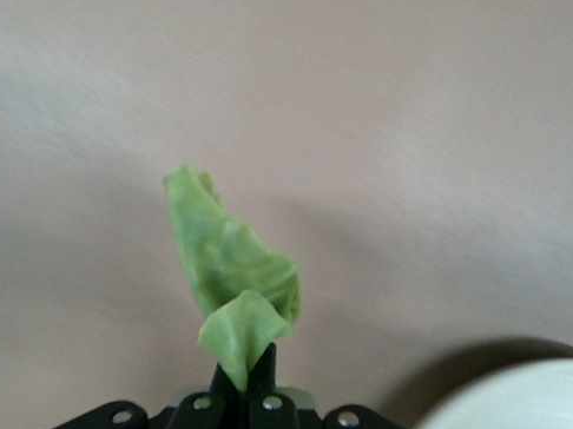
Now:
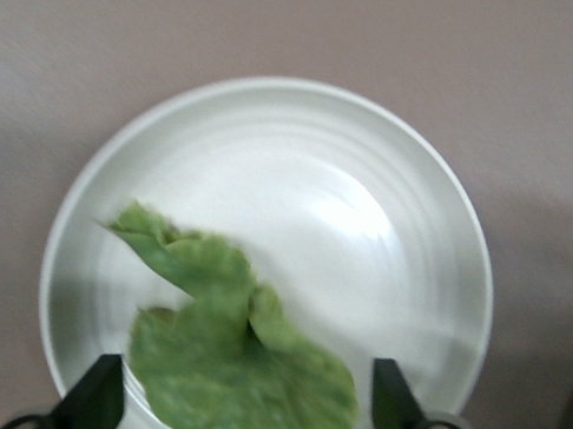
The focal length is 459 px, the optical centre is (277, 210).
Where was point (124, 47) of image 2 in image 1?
[429, 304]
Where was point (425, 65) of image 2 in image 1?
out of view
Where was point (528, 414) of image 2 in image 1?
out of view
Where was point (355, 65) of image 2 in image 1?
out of view
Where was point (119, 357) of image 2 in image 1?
on the gripper
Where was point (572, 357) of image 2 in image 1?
out of view
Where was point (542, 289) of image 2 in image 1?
out of view
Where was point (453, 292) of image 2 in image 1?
out of view
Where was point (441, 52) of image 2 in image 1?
out of view
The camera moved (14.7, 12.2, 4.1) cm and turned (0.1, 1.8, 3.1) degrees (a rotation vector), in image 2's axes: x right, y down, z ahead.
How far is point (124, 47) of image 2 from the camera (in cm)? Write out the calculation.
Same point in image 1: (429, 304)
Lens distortion: small
With the camera's turn undone = (429, 304) rotated by (-0.1, -1.8, -3.1) degrees = (418, 296)
Disparity in x = 418 - 124 = 294 px
Pixels from centre = 418 - 277 = 141 px
Depth = (focal length * move right - pixels from centre * move ahead) / disparity = (459 * 14.7 - 141 * 4.1) / 294 = (6747.3 - 578.1) / 294 = 6169.2 / 294 = 21.0 cm
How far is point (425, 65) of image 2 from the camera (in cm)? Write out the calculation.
Same point in image 1: out of view, so can't triangulate
Depth by eye ~ 21.9 cm
